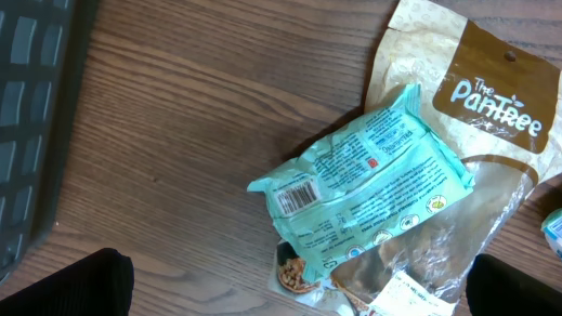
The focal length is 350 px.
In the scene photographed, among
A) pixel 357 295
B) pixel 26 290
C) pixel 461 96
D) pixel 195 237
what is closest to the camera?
pixel 26 290

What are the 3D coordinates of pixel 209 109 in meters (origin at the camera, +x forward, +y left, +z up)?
(0.266, 0.053, 0.036)

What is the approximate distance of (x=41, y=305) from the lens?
69 mm

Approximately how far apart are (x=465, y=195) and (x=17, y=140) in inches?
10.65

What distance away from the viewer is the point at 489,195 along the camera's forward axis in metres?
0.206

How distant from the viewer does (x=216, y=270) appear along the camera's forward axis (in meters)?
0.288

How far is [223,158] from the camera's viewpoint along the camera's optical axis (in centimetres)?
27.1

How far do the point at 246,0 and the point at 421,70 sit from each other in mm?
131

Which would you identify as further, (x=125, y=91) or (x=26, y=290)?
(x=125, y=91)

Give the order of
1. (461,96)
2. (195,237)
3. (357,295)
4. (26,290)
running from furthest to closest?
(195,237) → (357,295) → (461,96) → (26,290)

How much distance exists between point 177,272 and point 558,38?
32.8cm

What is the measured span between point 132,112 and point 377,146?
187mm

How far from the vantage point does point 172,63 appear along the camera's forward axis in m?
0.264

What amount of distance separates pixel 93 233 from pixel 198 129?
0.424 ft

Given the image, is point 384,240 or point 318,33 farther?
point 318,33

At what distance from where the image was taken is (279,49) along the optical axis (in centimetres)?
25.0

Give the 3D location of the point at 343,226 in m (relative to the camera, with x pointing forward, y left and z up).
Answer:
(0.223, -0.040, -0.043)

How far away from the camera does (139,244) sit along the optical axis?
0.295m

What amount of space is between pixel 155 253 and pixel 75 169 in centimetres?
9.5

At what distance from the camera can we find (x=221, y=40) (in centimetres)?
25.5

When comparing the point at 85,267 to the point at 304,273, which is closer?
the point at 85,267

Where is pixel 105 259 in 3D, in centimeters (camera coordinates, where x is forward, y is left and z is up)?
(9.1, 4.4, -2.5)

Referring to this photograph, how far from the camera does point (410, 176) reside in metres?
0.204
